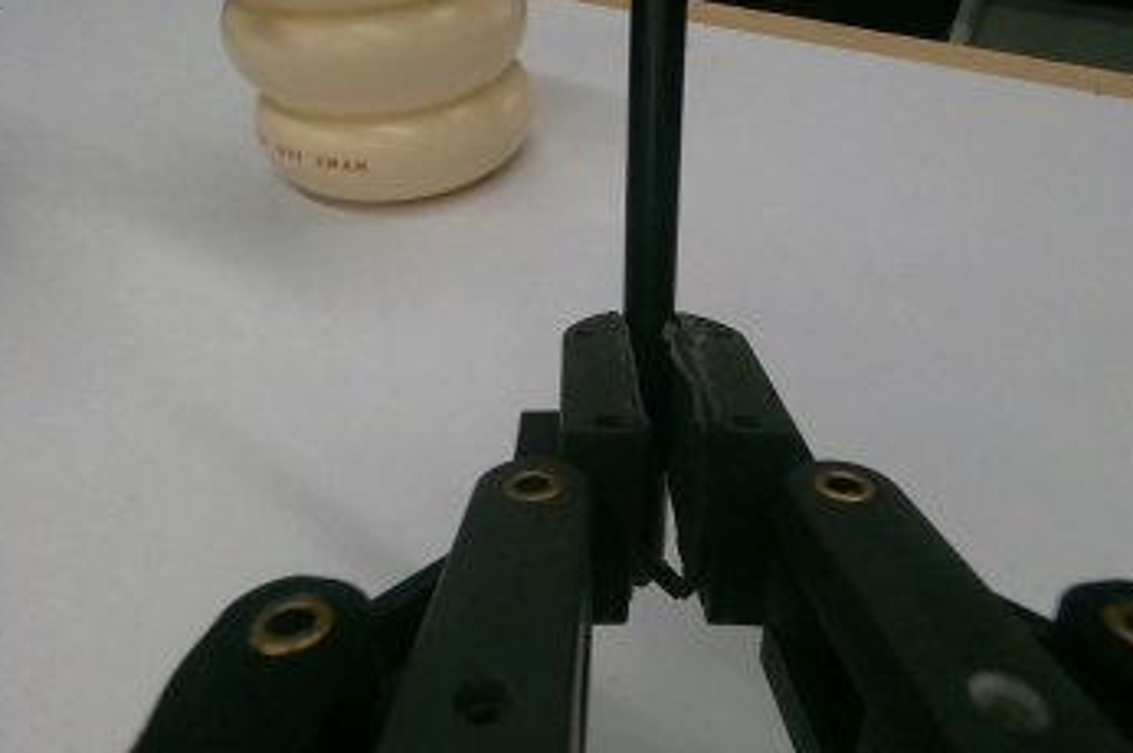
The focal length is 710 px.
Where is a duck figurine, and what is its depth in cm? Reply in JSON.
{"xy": [374, 47], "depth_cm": 21.0}
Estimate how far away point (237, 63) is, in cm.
22.9
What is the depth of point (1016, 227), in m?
0.236
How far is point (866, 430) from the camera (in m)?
0.174
